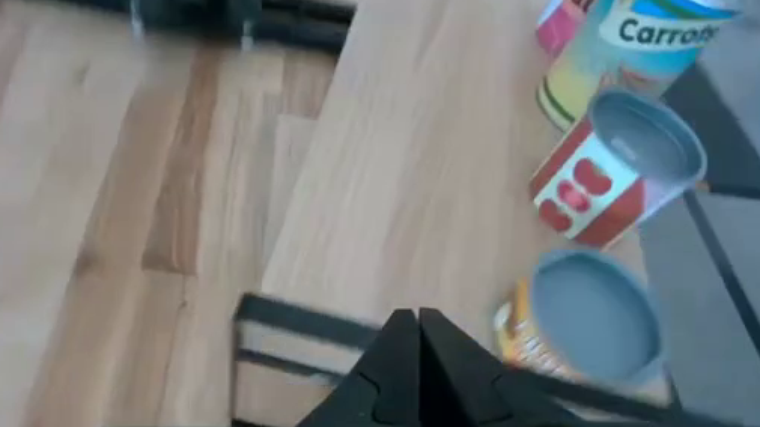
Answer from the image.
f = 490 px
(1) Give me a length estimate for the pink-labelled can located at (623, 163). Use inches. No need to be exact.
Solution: 3 inches
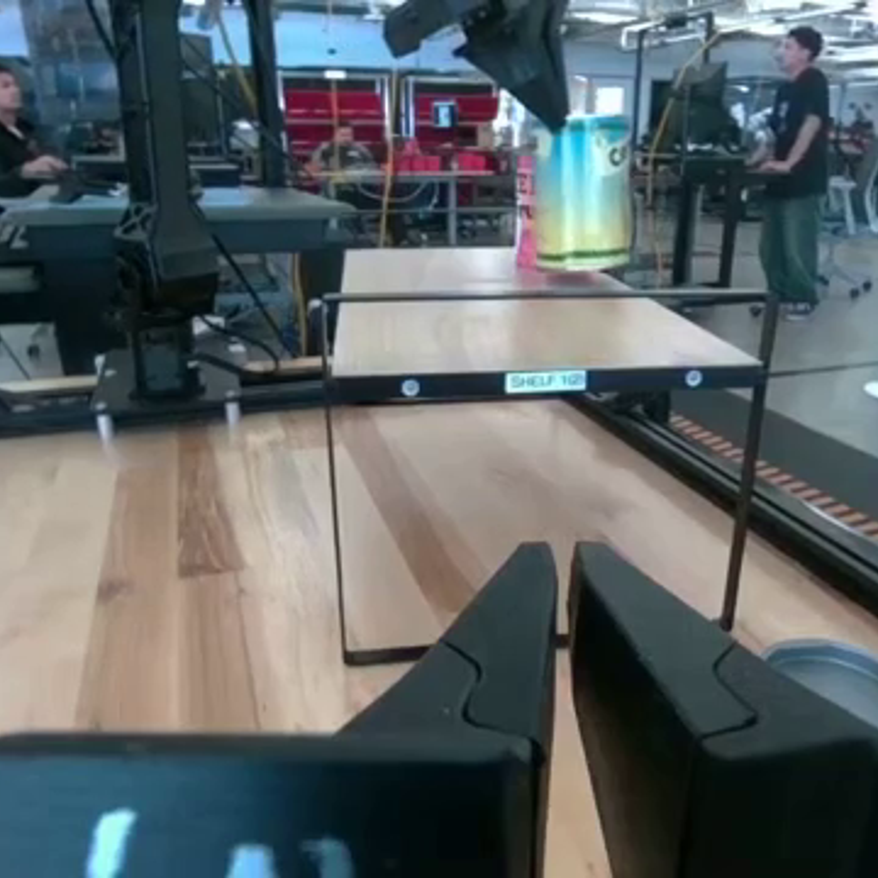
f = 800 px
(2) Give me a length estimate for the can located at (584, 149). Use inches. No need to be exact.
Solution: 4 inches
